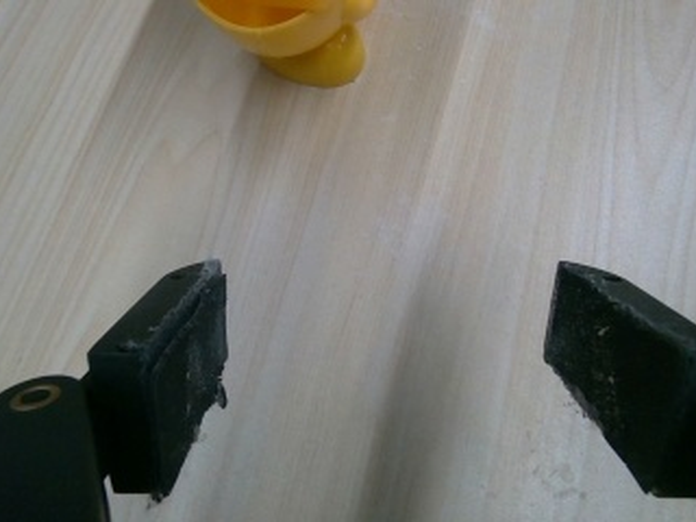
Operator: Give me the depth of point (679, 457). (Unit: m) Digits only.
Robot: 0.069
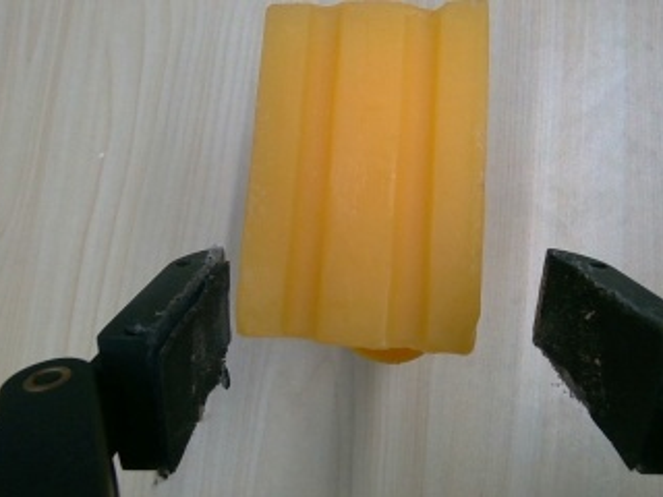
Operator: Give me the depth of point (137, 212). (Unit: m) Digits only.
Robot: 0.238
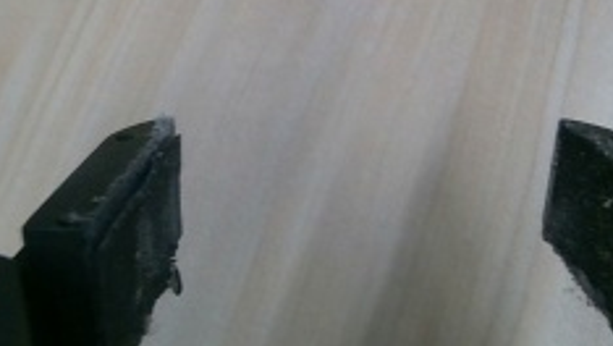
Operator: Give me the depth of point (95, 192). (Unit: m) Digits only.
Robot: 0.075
